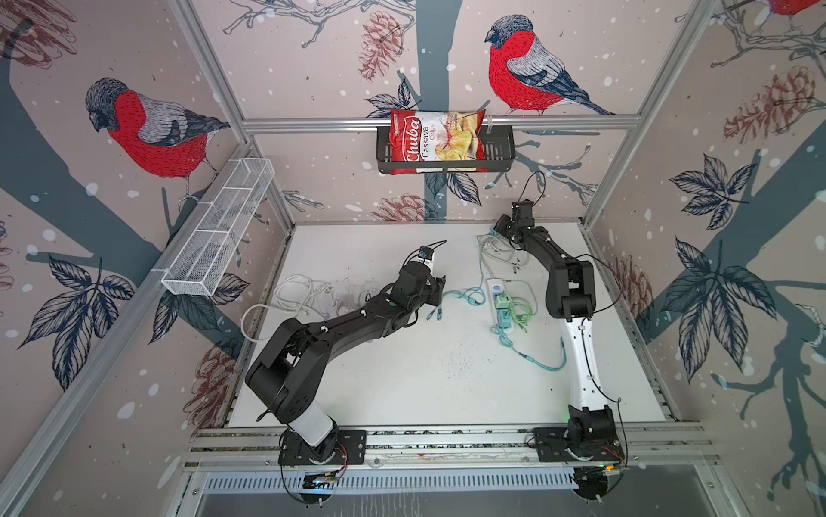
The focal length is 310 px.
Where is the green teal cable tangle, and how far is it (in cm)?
(476, 291), 103.6 cm
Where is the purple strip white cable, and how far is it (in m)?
(309, 297), 1.018 m
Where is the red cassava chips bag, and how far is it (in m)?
(415, 135), 0.905 m
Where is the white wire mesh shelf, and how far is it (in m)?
(220, 223), 0.814 m
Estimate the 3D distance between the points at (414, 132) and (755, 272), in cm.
84.2
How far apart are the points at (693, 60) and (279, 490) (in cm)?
144.6
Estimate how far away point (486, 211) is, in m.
1.271
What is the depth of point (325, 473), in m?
0.715
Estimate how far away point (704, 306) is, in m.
0.756
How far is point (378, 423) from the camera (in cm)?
79.6
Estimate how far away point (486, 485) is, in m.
0.700
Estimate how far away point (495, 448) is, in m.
0.751
